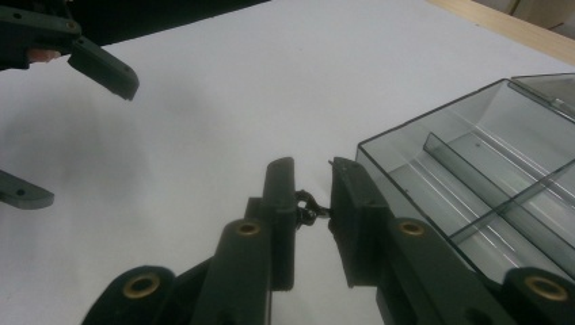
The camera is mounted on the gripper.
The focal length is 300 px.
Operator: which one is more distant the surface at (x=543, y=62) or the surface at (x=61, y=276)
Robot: the surface at (x=543, y=62)
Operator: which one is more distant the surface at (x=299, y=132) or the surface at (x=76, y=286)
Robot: the surface at (x=299, y=132)
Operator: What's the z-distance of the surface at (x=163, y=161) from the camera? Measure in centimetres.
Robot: 22.5cm
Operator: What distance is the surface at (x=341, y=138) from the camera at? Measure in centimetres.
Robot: 23.1cm
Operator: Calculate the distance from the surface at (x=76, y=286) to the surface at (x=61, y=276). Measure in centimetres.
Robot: 1.3cm
